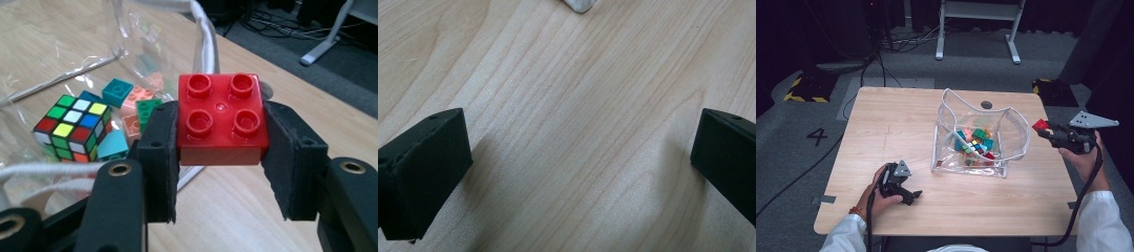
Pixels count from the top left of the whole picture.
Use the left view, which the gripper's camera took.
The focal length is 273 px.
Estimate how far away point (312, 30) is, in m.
2.04
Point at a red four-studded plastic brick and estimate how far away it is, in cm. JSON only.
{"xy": [221, 118], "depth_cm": 9.6}
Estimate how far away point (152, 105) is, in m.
0.33
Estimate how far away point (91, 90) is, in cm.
39.4
